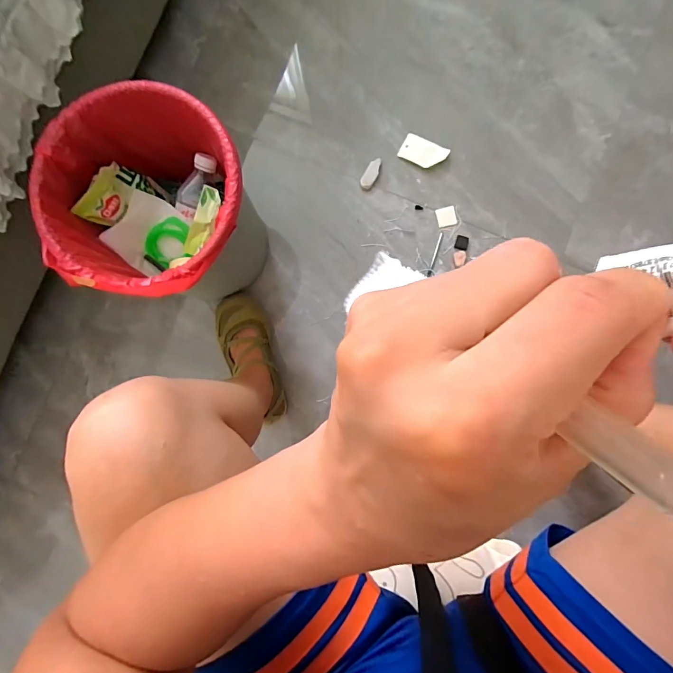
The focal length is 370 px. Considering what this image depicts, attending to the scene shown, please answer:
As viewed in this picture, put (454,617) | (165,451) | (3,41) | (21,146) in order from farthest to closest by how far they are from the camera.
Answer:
(21,146), (3,41), (454,617), (165,451)

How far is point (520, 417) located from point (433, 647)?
0.364 metres

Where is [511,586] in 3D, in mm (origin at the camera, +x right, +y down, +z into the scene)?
(178, 254, 380)

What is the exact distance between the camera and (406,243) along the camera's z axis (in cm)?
70.5

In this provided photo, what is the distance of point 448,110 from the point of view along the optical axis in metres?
0.703

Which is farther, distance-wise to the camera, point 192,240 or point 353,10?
point 353,10

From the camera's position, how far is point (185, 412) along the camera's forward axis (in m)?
0.290

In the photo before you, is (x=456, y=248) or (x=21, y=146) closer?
(x=21, y=146)

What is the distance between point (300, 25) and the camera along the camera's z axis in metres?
0.738

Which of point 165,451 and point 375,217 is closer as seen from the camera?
point 165,451

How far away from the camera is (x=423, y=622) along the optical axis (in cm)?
34.4

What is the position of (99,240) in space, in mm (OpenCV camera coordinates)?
(-343, -139, 542)

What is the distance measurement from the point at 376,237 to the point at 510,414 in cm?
66.4

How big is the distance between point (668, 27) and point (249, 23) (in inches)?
31.39

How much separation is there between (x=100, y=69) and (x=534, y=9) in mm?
778

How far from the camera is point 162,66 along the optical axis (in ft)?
2.351

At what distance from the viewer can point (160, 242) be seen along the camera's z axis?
603 mm

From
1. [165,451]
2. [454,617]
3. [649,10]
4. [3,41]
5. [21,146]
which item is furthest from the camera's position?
[649,10]

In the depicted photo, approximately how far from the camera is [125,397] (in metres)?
0.280

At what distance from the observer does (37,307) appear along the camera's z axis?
70.9 centimetres

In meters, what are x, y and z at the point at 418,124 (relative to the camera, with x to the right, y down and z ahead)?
(0.156, -0.403, 0.712)

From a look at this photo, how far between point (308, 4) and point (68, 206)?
0.615 m

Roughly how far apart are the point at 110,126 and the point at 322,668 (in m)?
0.650
